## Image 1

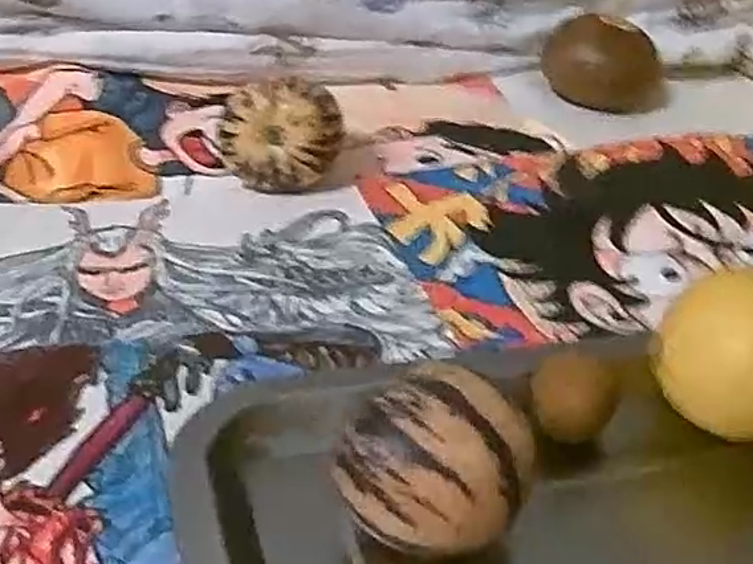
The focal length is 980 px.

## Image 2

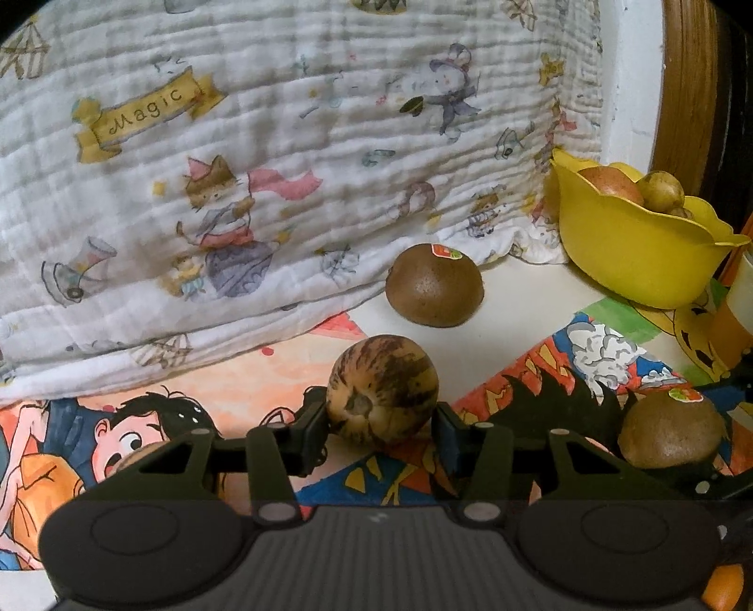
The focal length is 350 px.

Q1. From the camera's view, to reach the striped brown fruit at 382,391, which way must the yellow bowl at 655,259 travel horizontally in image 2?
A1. Left.

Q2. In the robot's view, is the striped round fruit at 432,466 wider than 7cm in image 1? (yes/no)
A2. No.

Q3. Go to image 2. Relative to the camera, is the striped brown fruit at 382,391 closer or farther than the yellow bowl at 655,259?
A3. Closer.

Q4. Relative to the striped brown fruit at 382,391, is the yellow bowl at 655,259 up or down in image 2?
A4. Up.

